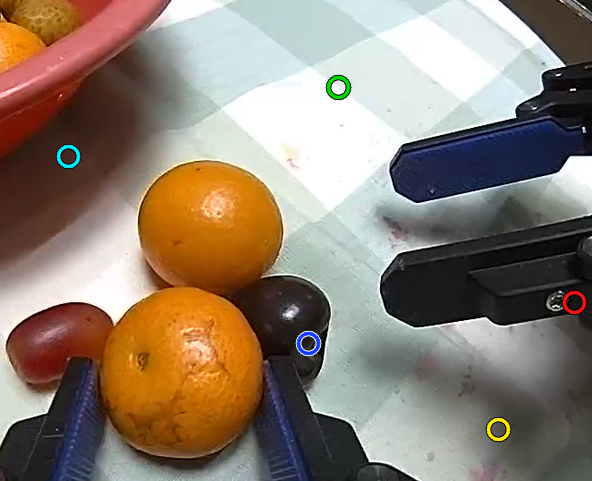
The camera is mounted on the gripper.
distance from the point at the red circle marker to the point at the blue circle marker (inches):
2.5
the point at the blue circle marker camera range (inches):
5.1
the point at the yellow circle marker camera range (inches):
6.1
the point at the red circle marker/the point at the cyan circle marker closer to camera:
point at the red circle marker
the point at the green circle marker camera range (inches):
8.8
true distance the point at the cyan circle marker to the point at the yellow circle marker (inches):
6.3
